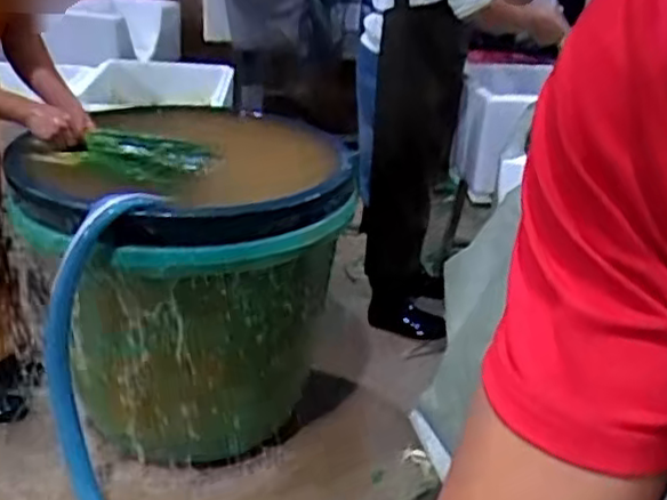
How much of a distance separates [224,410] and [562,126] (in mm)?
1472

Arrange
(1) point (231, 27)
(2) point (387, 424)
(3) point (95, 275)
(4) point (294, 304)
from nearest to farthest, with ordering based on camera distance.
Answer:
(3) point (95, 275) < (4) point (294, 304) < (2) point (387, 424) < (1) point (231, 27)

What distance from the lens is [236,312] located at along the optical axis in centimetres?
153.4

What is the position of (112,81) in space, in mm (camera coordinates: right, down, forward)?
(-656, -500, 2291)

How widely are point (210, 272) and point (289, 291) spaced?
198mm

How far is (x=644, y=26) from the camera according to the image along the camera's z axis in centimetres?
27.2

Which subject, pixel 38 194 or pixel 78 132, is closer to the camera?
pixel 38 194

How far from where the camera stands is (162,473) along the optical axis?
1.789 metres

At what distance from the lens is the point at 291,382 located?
1.836 meters

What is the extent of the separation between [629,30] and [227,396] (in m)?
1.475

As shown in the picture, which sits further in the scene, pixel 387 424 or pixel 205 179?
pixel 387 424

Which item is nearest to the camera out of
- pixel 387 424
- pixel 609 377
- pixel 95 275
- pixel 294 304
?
pixel 609 377

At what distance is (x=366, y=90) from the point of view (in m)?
2.023

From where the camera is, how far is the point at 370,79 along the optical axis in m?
2.004

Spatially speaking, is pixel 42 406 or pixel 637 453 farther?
pixel 42 406

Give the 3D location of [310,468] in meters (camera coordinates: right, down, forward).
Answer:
(-0.056, 0.519, 1.844)

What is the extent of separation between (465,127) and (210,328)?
41.98 inches

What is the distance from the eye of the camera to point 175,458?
182.5cm

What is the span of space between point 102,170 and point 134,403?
504 millimetres

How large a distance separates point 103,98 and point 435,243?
1167mm

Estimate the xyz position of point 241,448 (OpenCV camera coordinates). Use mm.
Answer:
(-221, 475, 1857)

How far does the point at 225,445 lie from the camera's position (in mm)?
1845

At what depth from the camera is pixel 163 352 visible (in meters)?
1.522
